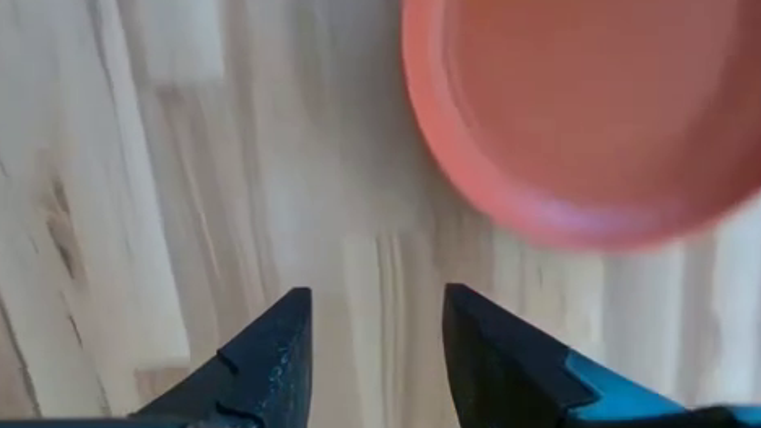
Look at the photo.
the terracotta red plate located at x=621, y=48 less than 110 millimetres from the end effector fingertips no
